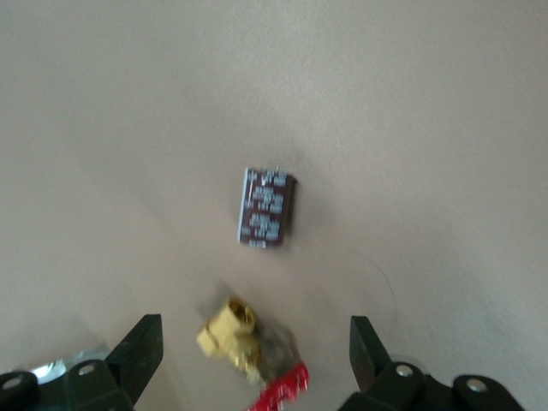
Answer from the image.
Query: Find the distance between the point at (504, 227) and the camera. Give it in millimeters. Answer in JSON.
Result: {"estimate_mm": 196}
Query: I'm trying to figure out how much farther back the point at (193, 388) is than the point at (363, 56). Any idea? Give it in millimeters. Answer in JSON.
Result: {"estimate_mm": 47}
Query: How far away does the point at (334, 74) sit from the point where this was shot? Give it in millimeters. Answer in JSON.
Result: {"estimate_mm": 207}
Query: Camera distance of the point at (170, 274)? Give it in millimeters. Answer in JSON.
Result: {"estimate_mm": 244}
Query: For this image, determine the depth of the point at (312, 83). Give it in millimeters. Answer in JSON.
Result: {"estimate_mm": 211}
